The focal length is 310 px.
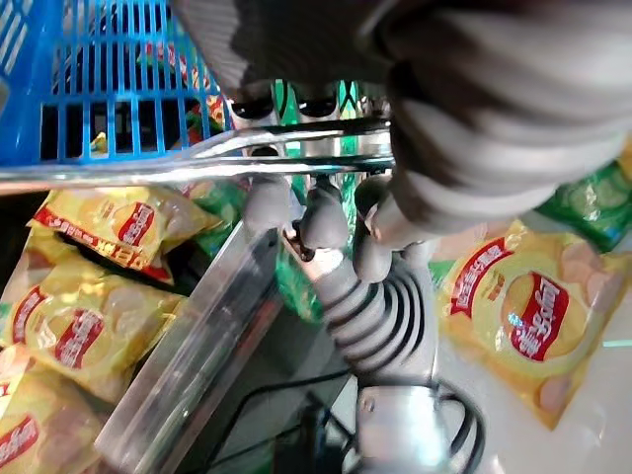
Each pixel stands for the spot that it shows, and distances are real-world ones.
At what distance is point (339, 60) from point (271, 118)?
5.6cm

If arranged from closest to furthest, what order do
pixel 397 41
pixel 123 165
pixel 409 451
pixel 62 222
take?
pixel 397 41 < pixel 123 165 < pixel 409 451 < pixel 62 222

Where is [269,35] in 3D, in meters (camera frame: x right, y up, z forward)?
(-0.011, 0.046, 0.065)

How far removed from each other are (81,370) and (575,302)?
592 millimetres

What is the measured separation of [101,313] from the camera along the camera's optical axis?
38.7 centimetres

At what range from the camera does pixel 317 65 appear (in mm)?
71

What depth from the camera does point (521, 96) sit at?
0.132 feet

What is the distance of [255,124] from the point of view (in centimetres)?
11.5

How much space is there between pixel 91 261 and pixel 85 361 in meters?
0.13

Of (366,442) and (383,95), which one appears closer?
(383,95)

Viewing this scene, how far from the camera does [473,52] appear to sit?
0.04 metres

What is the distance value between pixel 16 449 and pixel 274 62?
0.50 m

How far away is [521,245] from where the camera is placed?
0.37 m

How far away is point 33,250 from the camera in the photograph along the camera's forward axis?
1.255ft

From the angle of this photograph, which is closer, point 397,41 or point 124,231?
point 397,41

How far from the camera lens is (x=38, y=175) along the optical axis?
0.10 meters

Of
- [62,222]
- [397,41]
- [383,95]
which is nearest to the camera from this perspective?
[397,41]

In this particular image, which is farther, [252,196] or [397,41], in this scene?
[252,196]

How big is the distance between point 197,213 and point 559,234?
0.49 meters

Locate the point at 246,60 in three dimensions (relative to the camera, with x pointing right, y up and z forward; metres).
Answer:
(-0.019, 0.047, 0.075)

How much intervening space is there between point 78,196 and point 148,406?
0.32m

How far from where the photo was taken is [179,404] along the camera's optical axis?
20.8cm

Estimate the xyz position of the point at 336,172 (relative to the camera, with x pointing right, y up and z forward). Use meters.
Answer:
(0.005, 0.030, 0.113)
